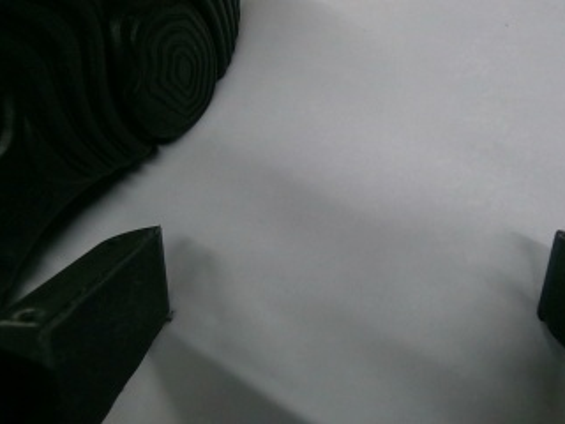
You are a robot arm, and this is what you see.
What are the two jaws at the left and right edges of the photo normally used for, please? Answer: They are normally used for gripping and holding objects.
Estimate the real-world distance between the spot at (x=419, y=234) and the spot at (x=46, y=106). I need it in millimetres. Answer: 100
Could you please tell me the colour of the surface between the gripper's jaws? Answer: The surface is a pale grey or off-white.
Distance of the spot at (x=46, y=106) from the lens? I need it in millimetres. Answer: 92
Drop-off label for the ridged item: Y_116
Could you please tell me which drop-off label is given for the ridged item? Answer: Y_116
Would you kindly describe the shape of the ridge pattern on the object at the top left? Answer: Concentric, roughly oval rings.
